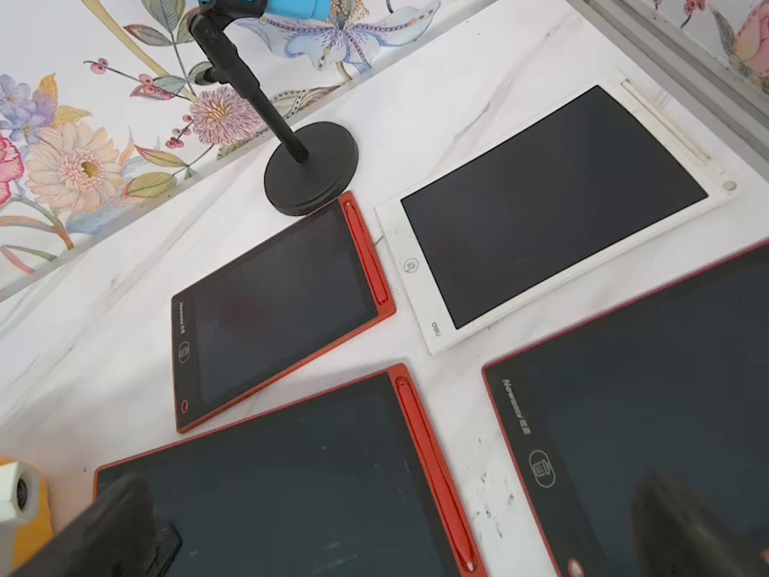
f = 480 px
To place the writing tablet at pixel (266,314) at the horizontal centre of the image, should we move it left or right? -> right
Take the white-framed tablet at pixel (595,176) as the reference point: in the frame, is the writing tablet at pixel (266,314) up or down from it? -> down
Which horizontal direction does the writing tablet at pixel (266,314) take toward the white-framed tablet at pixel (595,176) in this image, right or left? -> right
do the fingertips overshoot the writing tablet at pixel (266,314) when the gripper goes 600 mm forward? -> yes
